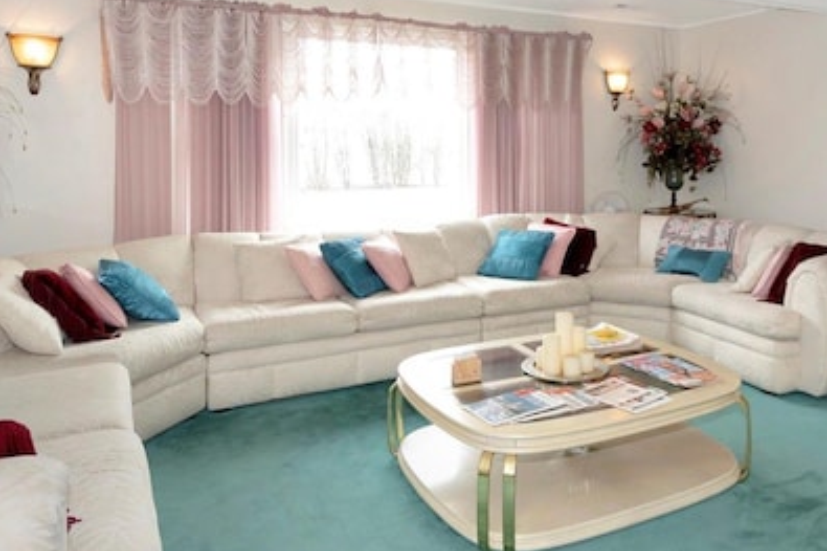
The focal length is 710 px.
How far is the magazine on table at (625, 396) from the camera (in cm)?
274.2
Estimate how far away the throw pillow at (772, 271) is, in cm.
419.1
